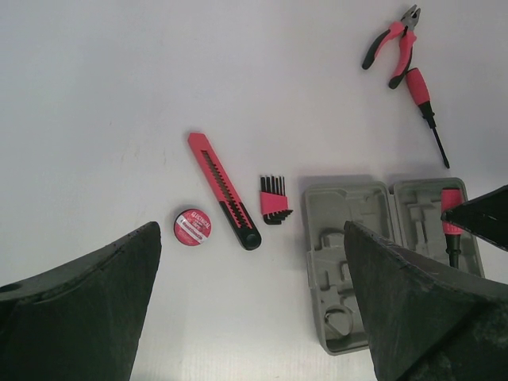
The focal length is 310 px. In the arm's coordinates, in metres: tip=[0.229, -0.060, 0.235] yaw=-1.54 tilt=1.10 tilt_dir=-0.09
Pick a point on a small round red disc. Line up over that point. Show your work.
Small round red disc: at (193, 225)
Spot straight below the gripper: (210, 246)
Error right in the image ≈ -0.021 m
Error up in the image ≈ 0.023 m
Image right, in the arm's axes = (cos(yaw), sin(yaw)) = (cos(-1.54), sin(-1.54)) = (0.031, -1.000)
Image up, in the arm's axes = (-sin(yaw), cos(yaw)) = (1.000, 0.031)
Move = error right * image right + error up * image up = -0.021 * (0.031, -1.000) + 0.023 * (1.000, 0.031) = (0.022, 0.022) m
Goal = tip + move = (0.229, -0.060) + (0.022, 0.022) = (0.251, -0.038) m
Length of the move = sqrt(0.022^2 + 0.022^2) = 0.031 m
Lined up before the move (within 0.02 m)? 0.031 >= 0.02, so no
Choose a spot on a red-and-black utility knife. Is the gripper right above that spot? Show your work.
Red-and-black utility knife: at (244, 228)
Spot straight below the gripper: (210, 246)
Error right in the image ≈ 0.038 m
Error up in the image ≈ 0.021 m
Image right, in the arm's axes = (cos(yaw), sin(yaw)) = (cos(-1.54), sin(-1.54)) = (0.031, -1.000)
Image up, in the arm's axes = (-sin(yaw), cos(yaw)) = (1.000, 0.031)
Move = error right * image right + error up * image up = 0.038 * (0.031, -1.000) + 0.021 * (1.000, 0.031) = (0.022, -0.037) m
Goal = tip + move = (0.229, -0.060) + (0.022, -0.037) = (0.251, -0.097) m
Length of the move = sqrt(0.022^2 + (-0.037)^2) = 0.043 m
Lined up (within 0.02 m)? 0.043 >= 0.02, so no
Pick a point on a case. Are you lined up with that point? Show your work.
Case: at (405, 216)
Spot straight below the gripper: (210, 246)
Error right in the image ≈ 0.266 m
Error up in the image ≈ 0.040 m
Image right, in the arm's axes = (cos(yaw), sin(yaw)) = (cos(-1.54), sin(-1.54)) = (0.031, -1.000)
Image up, in the arm's axes = (-sin(yaw), cos(yaw)) = (1.000, 0.031)
Move = error right * image right + error up * image up = 0.266 * (0.031, -1.000) + 0.040 * (1.000, 0.031) = (0.048, -0.265) m
Goal = tip + move = (0.229, -0.060) + (0.048, -0.265) = (0.277, -0.325) m
Length of the move = sqrt(0.048^2 + (-0.265)^2) = 0.269 m
Lined up (within 0.02 m)? 0.269 >= 0.02, so no
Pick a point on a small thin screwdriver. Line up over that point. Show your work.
Small thin screwdriver: at (418, 90)
Spot straight below the gripper: (210, 246)
Error right in the image ≈ 0.309 m
Error up in the image ≈ 0.233 m
Image right, in the arm's axes = (cos(yaw), sin(yaw)) = (cos(-1.54), sin(-1.54)) = (0.031, -1.000)
Image up, in the arm's axes = (-sin(yaw), cos(yaw)) = (1.000, 0.031)
Move = error right * image right + error up * image up = 0.309 * (0.031, -1.000) + 0.233 * (1.000, 0.031) = (0.243, -0.302) m
Goal = tip + move = (0.229, -0.060) + (0.243, -0.302) = (0.472, -0.362) m
Length of the move = sqrt(0.243^2 + (-0.302)^2) = 0.388 m
Lined up before the move (within 0.02 m)? 0.388 >= 0.02, so no
